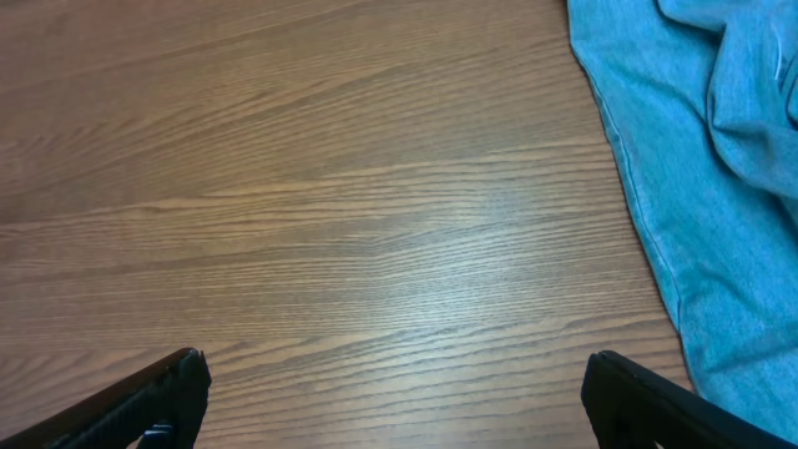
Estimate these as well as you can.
As shown by the wrist cam, the gripper reaches the cloth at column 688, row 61 in aim by moving up.
The camera sees the cloth at a depth of 354 millimeters.
The TCP must translate sideways to align with the cloth, by 257 millimeters right.
